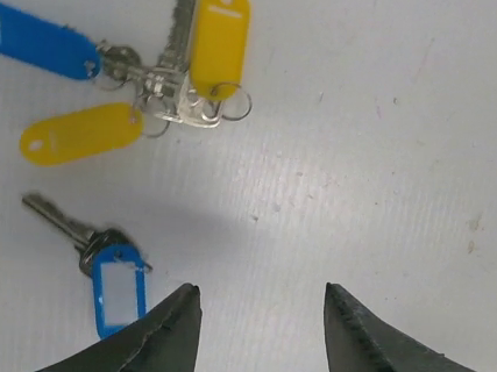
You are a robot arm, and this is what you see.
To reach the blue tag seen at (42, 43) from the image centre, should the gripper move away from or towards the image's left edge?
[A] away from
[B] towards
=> B
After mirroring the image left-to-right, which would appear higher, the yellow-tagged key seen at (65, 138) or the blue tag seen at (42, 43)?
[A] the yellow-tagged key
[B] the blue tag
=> B
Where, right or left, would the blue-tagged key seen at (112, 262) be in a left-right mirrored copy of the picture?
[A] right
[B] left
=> A
